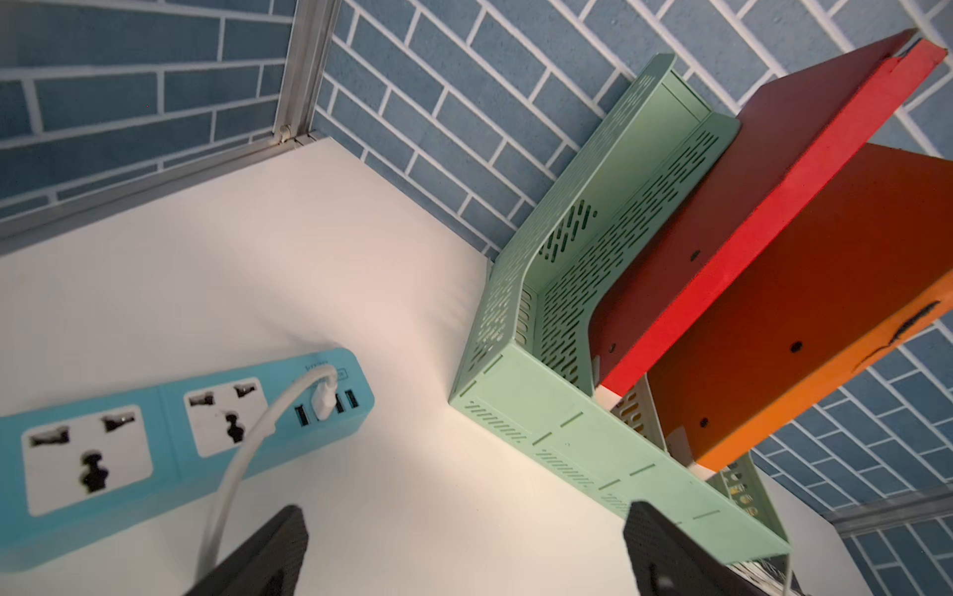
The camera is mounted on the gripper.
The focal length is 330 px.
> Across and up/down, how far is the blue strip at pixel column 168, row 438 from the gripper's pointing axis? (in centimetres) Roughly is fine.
left 14, then down 3
